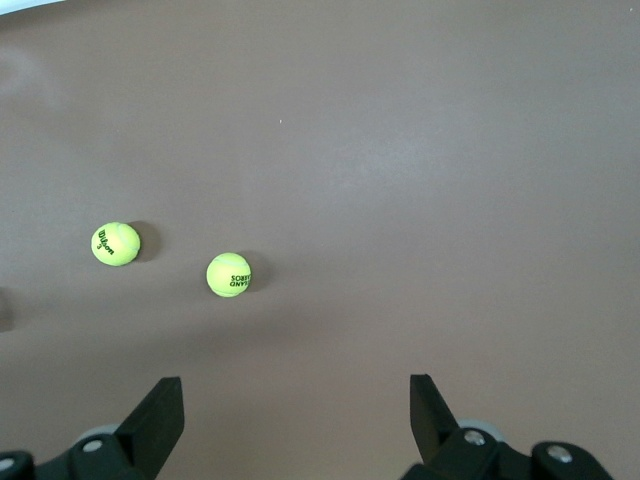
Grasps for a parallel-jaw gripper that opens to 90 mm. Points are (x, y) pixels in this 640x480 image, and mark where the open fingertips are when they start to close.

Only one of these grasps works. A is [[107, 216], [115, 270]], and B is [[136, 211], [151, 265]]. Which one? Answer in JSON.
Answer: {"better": "A", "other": "misses"}

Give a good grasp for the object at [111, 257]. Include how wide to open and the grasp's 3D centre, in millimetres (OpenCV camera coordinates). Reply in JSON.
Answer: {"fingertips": [[112, 216], [125, 270]], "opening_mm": 88, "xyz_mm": [-322, 3, 610]}

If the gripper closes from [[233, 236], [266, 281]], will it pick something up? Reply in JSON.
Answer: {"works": false, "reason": "slips"}

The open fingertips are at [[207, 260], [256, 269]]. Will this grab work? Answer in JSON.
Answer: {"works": true}

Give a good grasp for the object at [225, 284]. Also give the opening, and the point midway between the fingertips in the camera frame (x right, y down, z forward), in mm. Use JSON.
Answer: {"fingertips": [[213, 251], [247, 295]], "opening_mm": 87, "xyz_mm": [-145, 50, 615]}

